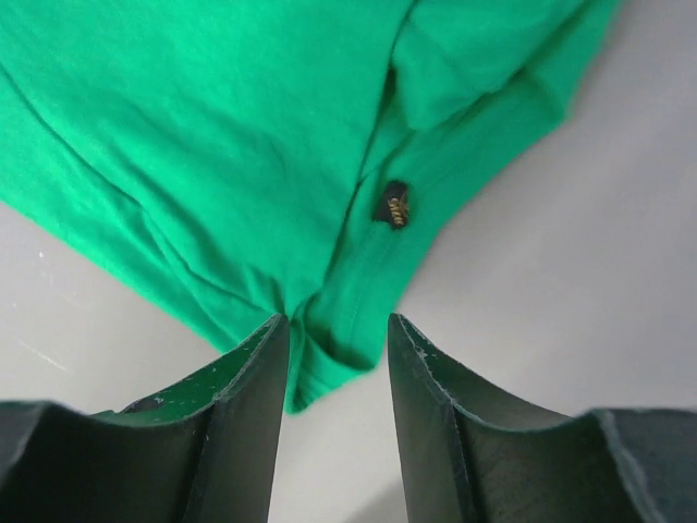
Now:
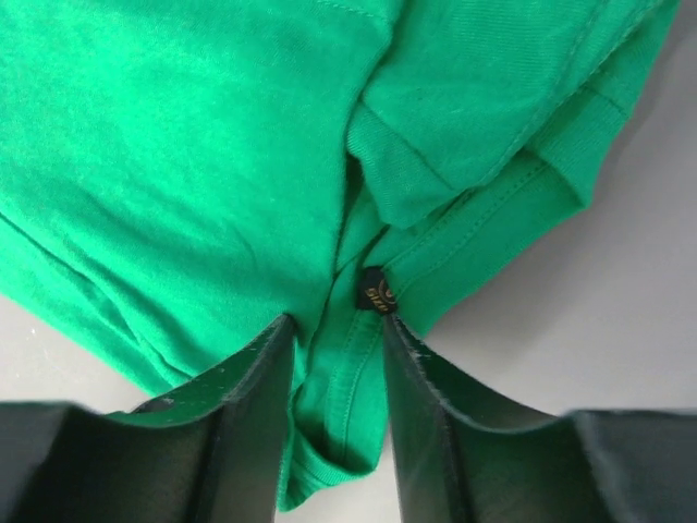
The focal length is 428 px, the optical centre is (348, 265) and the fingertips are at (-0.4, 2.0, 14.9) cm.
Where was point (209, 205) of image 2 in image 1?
[251, 118]
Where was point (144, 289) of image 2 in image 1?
[180, 196]
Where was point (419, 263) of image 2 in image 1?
[432, 170]
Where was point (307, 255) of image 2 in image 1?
[334, 166]
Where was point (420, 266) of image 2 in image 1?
[433, 174]
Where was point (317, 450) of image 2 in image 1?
[324, 351]
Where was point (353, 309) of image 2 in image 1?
[369, 220]
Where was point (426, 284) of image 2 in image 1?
[435, 188]
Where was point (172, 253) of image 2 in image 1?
[212, 161]
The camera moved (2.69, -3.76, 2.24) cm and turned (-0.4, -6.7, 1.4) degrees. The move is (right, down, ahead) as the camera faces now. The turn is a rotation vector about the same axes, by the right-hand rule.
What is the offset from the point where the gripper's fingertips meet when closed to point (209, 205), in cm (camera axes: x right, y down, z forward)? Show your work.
Match in image 1: (251, 118)
Lens distortion: small
With the camera's turn undone = (251, 118) rotated by (0.4, 6.7, -1.4) degrees = (299, 119)
Disparity in x = 299 - 209 = 90 px
Pixels from centre = 299 - 348 = -49 px
Depth = (focal length * move right - pixels from centre * move ahead) / disparity = (428 * 2.69 - (-49) * 2.24) / 90 = (1151.32 - (-109.76)) / 90 = 1261.08 / 90 = 14.0 cm
Right of the camera = (x - centre x) * depth / focal length = (209 - 348) * 14.0 / 428 = -4.5 cm
Down from the camera = (y - centre y) * depth / focal length = (205 - 265) * 14.0 / 428 = -2.0 cm
Offset = (right, down, depth) - fingertips = (-4.5, -2.0, 14.0) - (-0.4, 2.0, 14.9) = (-4.1, -4.0, -0.9) cm
Would closing now pinch that exact spot? no
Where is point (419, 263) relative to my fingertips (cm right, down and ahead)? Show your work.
Match in image 1: (432, 170)
Lens distortion: small
With the camera's turn undone = (432, 170) rotated by (0.4, 6.7, -1.4) degrees = (483, 161)
Disparity in y = 161 - 263 = -102 px
Pixels from centre = 161 - 265 = -104 px
Depth = (focal length * move down - pixels from centre * move ahead) / disparity = (428 * (-3.76) - (-104) * 2.24) / (-102) = (-1609.28 - (-232.96)) / (-102) = -1376.32 / (-102) = 13.5 cm
Right of the camera = (x - centre x) * depth / focal length = (419 - 348) * 13.5 / 428 = 2.2 cm
Down from the camera = (y - centre y) * depth / focal length = (263 - 265) * 13.5 / 428 = -0.1 cm
Offset = (right, down, depth) - fingertips = (2.2, -0.1, 13.5) - (-0.4, 2.0, 14.9) = (2.6, -2.1, -1.4) cm
Would closing now pinch that exact spot? no
